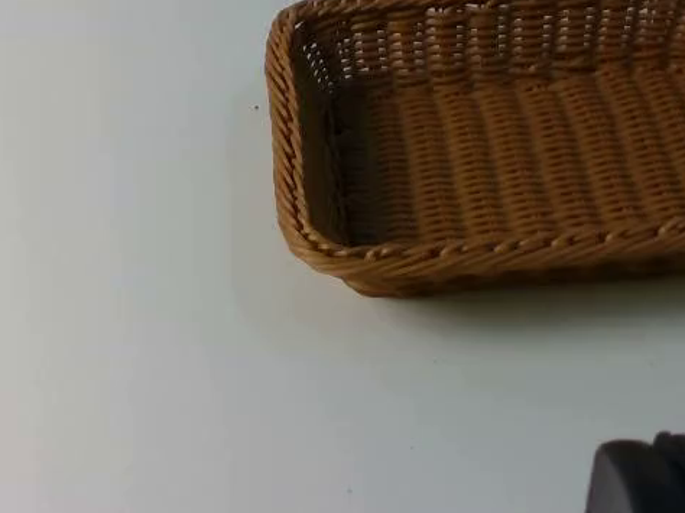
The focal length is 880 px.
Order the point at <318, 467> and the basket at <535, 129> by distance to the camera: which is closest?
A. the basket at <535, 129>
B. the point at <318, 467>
B
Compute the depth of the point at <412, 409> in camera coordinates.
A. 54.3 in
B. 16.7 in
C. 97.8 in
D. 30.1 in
B
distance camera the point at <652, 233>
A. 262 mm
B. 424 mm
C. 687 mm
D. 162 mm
B
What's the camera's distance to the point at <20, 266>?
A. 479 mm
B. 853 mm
A
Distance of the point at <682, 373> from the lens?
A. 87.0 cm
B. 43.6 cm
B
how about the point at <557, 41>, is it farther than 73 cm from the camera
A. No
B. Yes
A
